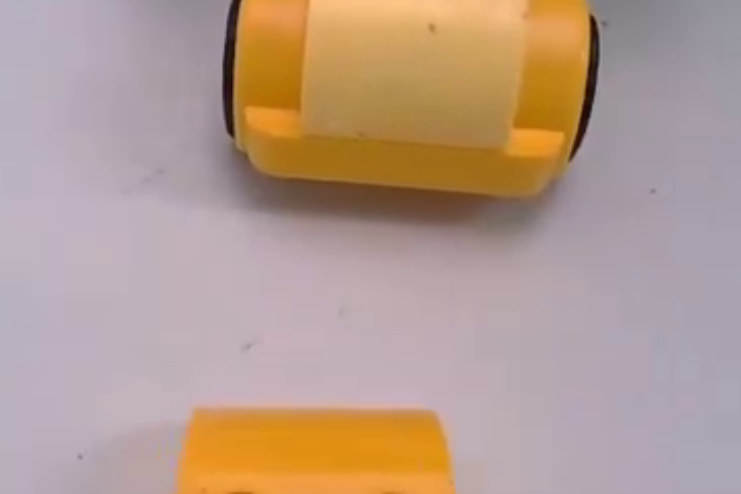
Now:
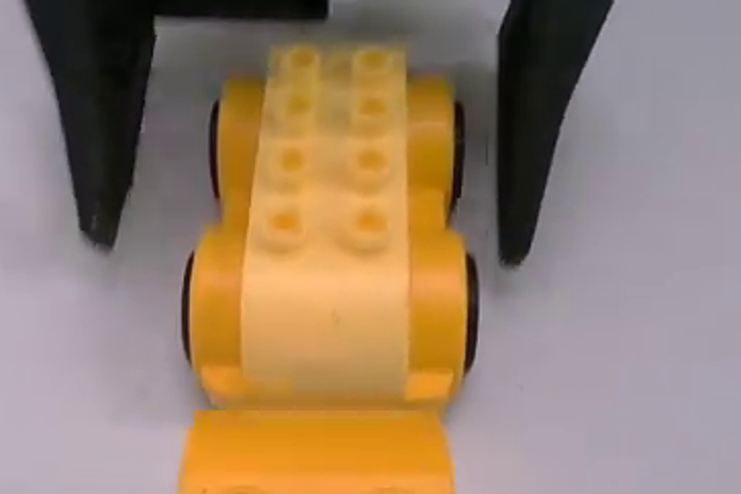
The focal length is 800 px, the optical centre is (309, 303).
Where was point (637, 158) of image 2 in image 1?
out of view
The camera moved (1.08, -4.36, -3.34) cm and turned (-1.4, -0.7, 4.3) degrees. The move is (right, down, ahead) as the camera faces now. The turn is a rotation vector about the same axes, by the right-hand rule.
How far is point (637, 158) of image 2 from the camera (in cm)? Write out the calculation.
In image 1: out of view, so can't triangulate
Depth ≈ 21.3 cm
